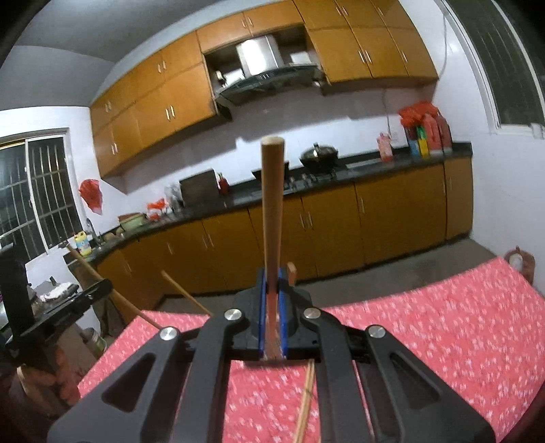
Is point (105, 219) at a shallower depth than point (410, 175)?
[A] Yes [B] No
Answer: [B] No
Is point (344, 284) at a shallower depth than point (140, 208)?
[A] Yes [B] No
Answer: [A] Yes
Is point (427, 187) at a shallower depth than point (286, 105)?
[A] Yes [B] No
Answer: [A] Yes
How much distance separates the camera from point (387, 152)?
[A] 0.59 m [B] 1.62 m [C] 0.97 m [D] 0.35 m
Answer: [B] 1.62 m
